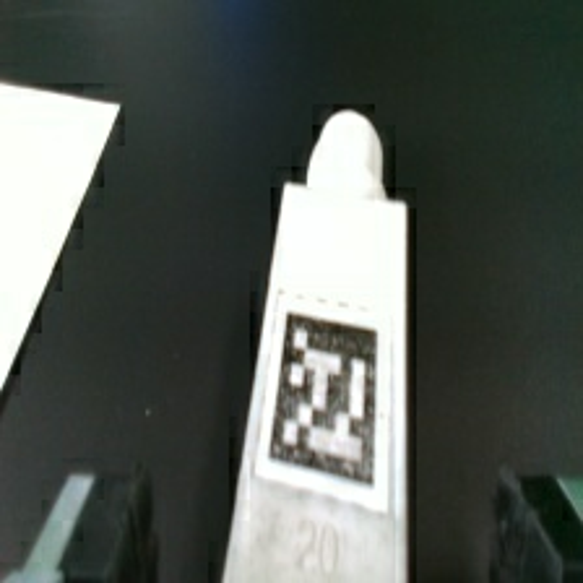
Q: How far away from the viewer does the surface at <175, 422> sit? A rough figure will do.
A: around 113 millimeters
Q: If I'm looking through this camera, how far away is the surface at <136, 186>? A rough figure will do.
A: around 147 millimeters
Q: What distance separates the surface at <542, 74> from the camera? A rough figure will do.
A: around 167 millimeters
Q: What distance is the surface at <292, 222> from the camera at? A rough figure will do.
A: around 103 millimeters
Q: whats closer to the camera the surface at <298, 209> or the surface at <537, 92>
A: the surface at <298, 209>
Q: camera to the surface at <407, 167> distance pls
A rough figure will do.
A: around 148 millimeters
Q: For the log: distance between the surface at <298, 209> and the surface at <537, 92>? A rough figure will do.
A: around 116 millimeters
